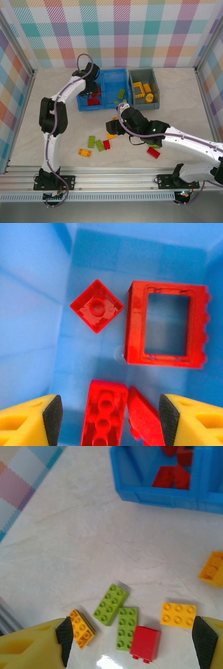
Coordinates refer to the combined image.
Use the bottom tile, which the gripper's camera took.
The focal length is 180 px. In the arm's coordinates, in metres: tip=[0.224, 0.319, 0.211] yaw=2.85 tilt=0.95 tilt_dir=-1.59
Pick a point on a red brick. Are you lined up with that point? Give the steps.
Red brick: at (145, 644)
Going straight down, the gripper lands at: (182, 637)
Offset right in the image ≈ -0.045 m
Offset up in the image ≈ -0.009 m
Image right, in the arm's axes = (cos(yaw), sin(yaw)) = (cos(2.85), sin(2.85)) = (-0.958, 0.287)
Image up, in the arm's axes = (-sin(yaw), cos(yaw)) = (-0.287, -0.958)
Move = offset right × image right + offset up × image up = -0.045 × (-0.958, 0.287) + (-0.009) × (-0.287, -0.958) = (0.046, -0.004) m
Goal = tip + move = (0.224, 0.319) + (0.046, -0.004) = (0.270, 0.315) m
Distance to move = √(0.046² + (-0.004)²) = 0.046 m
Lined up (within 0.02 m)? 0.046 ≥ 0.02, so no
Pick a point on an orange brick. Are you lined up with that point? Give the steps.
Orange brick: at (81, 628)
Going straight down, the gripper lands at: (182, 637)
Offset right in the image ≈ -0.161 m
Offset up in the image ≈ 0.015 m
Image right, in the arm's axes = (cos(yaw), sin(yaw)) = (cos(2.85), sin(2.85)) = (-0.958, 0.287)
Image up, in the arm's axes = (-sin(yaw), cos(yaw)) = (-0.287, -0.958)
Move = offset right × image right + offset up × image up = -0.161 × (-0.958, 0.287) + 0.015 × (-0.287, -0.958) = (0.150, -0.061) m
Goal = tip + move = (0.224, 0.319) + (0.150, -0.061) = (0.374, 0.258) m
Distance to move = √(0.150² + (-0.061)²) = 0.162 m
Lined up (within 0.02 m)? 0.162 ≥ 0.02, so no
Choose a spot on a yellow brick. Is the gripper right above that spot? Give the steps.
Yellow brick: at (178, 614)
Going straight down, the gripper lands at: (182, 637)
Offset right in the image ≈ 0.001 m
Offset up in the image ≈ 0.028 m
Image right, in the arm's axes = (cos(yaw), sin(yaw)) = (cos(2.85), sin(2.85)) = (-0.958, 0.287)
Image up, in the arm's axes = (-sin(yaw), cos(yaw)) = (-0.287, -0.958)
Move = offset right × image right + offset up × image up = 0.001 × (-0.958, 0.287) + 0.028 × (-0.287, -0.958) = (-0.009, -0.027) m
Goal = tip + move = (0.224, 0.319) + (-0.009, -0.027) = (0.215, 0.292) m
Distance to move = √((-0.009)² + (-0.027)²) = 0.028 m
Lined up (within 0.02 m)? 0.028 ≥ 0.02, so no
